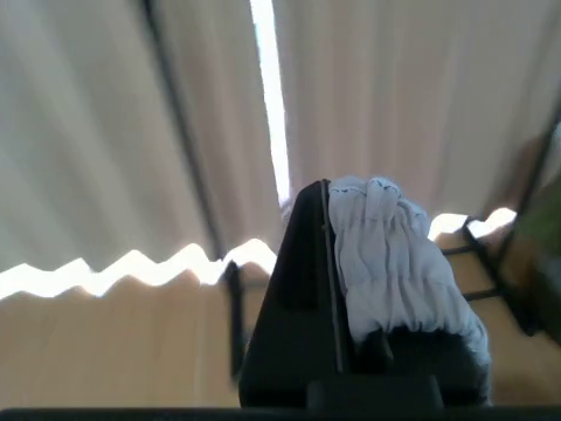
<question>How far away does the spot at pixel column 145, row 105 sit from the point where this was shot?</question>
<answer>Maybe 0.839 m.</answer>
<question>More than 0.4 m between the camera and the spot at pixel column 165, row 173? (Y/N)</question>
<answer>Y</answer>
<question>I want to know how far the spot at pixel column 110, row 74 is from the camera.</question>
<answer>Its depth is about 0.794 m.</answer>
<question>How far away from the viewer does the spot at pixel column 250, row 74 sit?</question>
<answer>The depth is 0.782 m.</answer>
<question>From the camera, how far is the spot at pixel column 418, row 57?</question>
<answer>It's roughly 0.808 m from the lens.</answer>
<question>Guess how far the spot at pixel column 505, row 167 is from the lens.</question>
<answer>Looks like 1.029 m.</answer>
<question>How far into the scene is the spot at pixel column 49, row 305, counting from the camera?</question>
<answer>Its depth is about 1.170 m.</answer>
